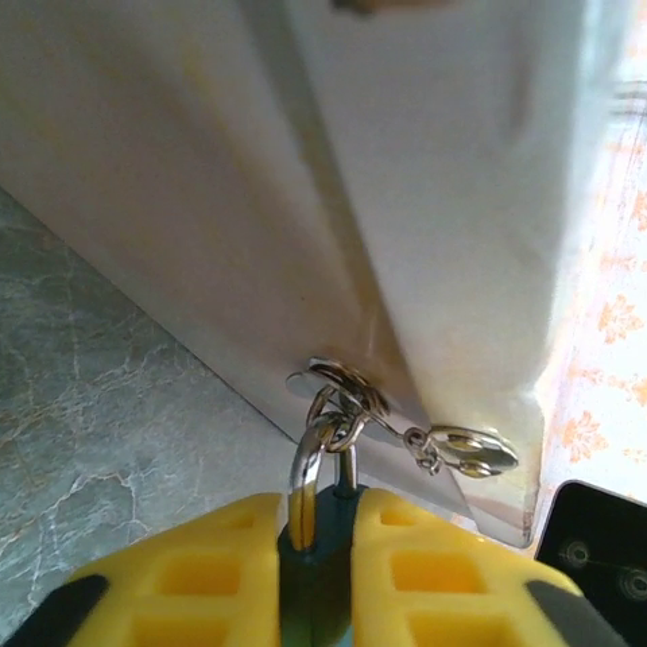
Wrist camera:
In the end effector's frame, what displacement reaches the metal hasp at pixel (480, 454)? Right by 2.3 centimetres; up by 2.5 centimetres; back by 1.2 centimetres
